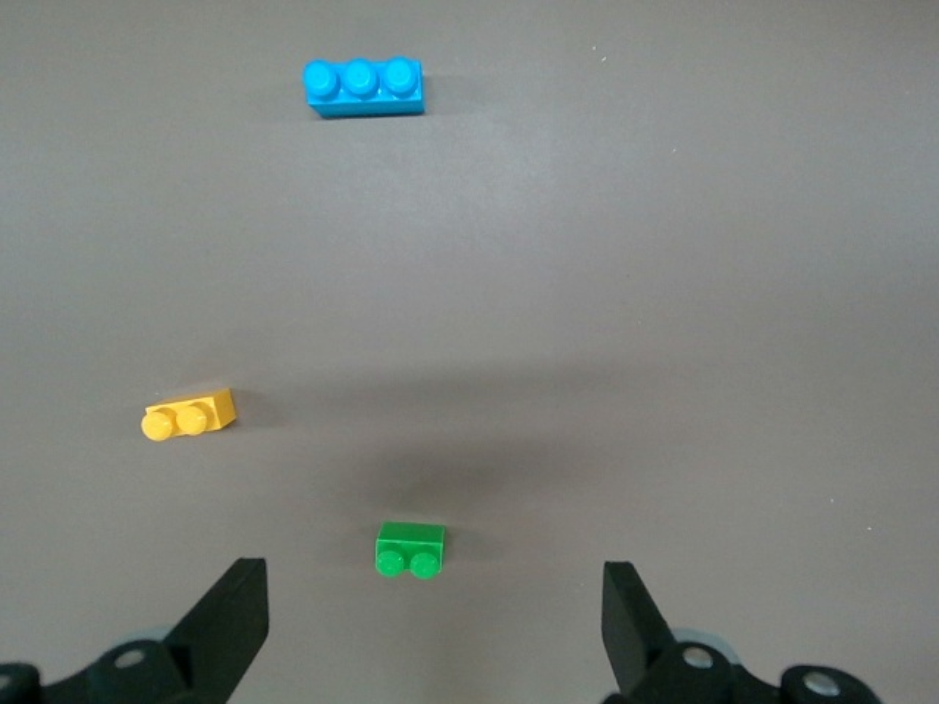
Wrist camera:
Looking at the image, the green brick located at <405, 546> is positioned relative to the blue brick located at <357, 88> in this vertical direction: down.
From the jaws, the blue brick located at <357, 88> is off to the left as seen in the photo.
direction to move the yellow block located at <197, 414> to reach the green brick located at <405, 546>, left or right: right
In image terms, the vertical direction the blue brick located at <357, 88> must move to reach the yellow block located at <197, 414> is down.
